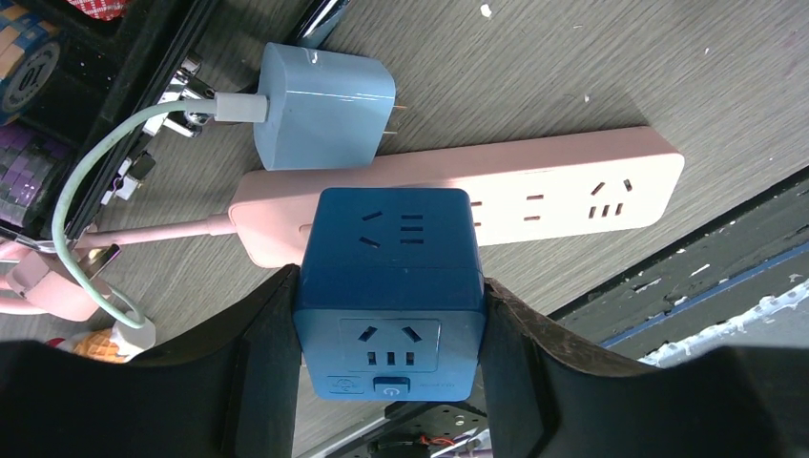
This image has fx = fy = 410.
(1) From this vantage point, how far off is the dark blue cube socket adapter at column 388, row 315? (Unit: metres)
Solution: It's 0.120 m away.
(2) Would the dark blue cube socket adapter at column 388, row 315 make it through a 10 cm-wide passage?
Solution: Yes
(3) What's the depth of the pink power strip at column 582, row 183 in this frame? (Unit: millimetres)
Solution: Somewhere near 182 mm.
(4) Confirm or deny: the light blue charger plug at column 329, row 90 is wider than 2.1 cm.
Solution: Yes
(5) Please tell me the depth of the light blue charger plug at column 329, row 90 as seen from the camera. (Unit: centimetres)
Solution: About 13.9 cm.
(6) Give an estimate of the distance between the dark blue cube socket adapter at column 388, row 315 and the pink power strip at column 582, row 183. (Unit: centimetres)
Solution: Close to 11.4 cm.
